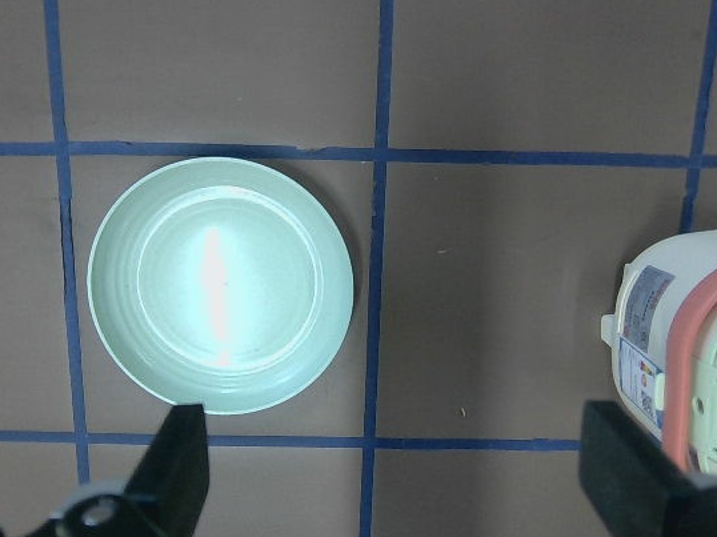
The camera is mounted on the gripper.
[INFO] farther from camera (the spot at pixel (x=636, y=449) vs the pale green round plate at (x=220, y=283)): The pale green round plate at (x=220, y=283)
[INFO] the spot at pixel (x=299, y=244) range from camera: 47.7 centimeters
[INFO] distance camera to the spot at pixel (x=536, y=119): 47.4 centimeters
[INFO] the spot at pixel (x=663, y=232) distance to camera: 49.0 centimeters
[INFO] less depth (the spot at pixel (x=175, y=352) vs the spot at pixel (x=627, y=531)): The spot at pixel (x=627, y=531)
[INFO] depth reading for the spot at pixel (x=35, y=12): 45.0 centimeters
